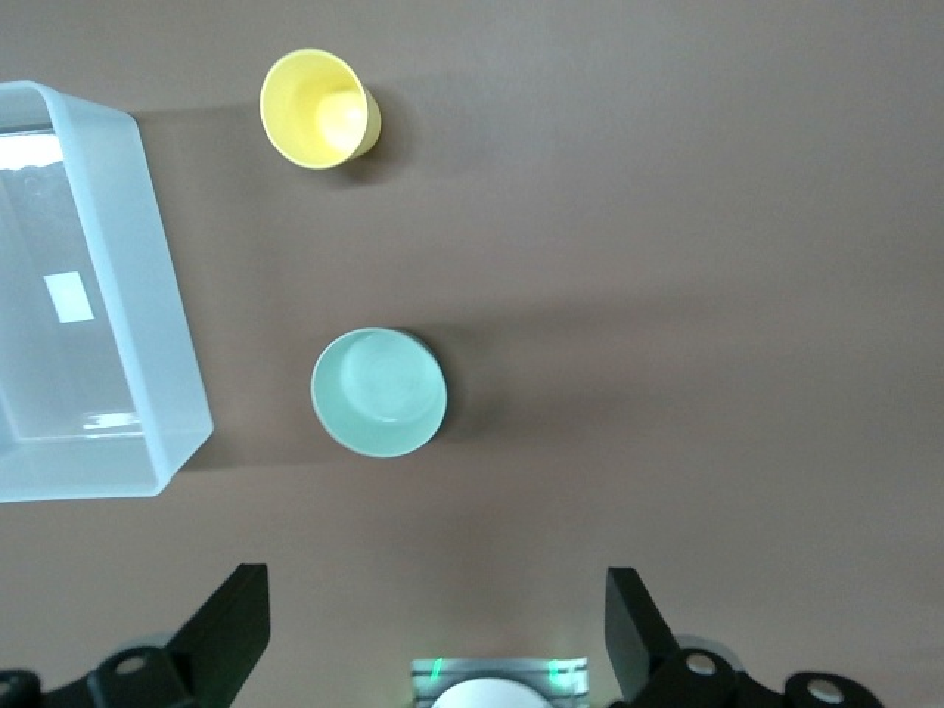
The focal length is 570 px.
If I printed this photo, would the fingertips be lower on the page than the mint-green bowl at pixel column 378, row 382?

yes

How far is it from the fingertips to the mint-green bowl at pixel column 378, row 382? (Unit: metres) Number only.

0.40

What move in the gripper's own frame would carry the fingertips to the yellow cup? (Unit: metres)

0.12 left, 0.24 up, 0.33 forward

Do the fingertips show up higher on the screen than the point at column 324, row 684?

yes

